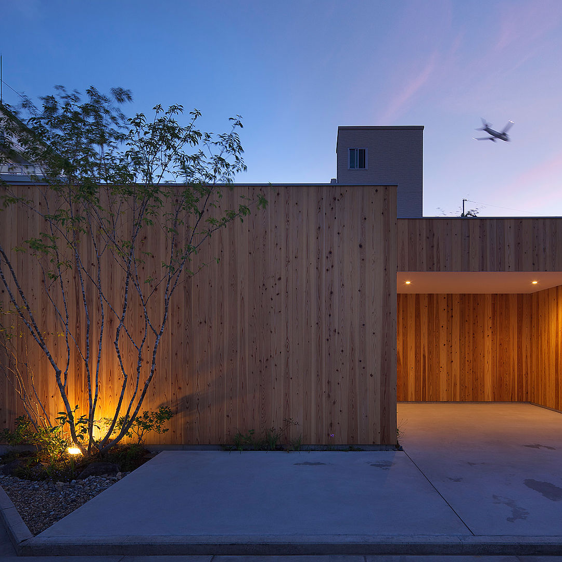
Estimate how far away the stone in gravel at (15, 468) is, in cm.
426.2
